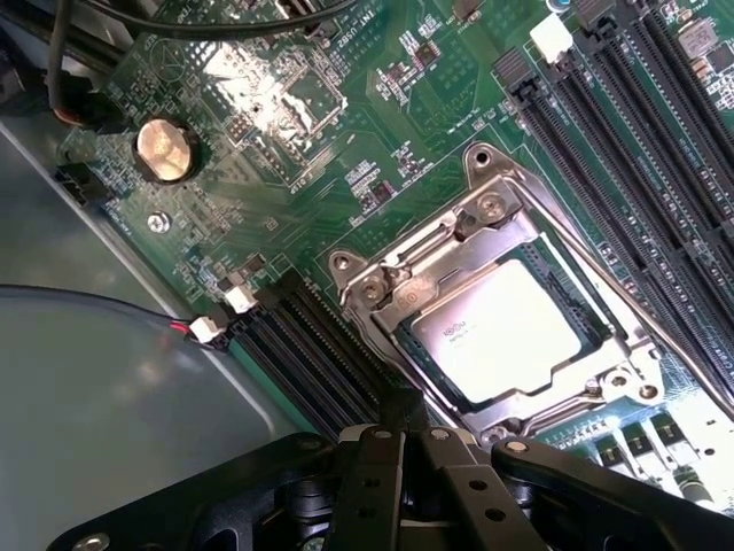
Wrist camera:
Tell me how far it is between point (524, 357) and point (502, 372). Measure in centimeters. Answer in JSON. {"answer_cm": 0.9}
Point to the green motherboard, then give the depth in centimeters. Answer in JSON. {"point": [379, 173], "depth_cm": 14.3}
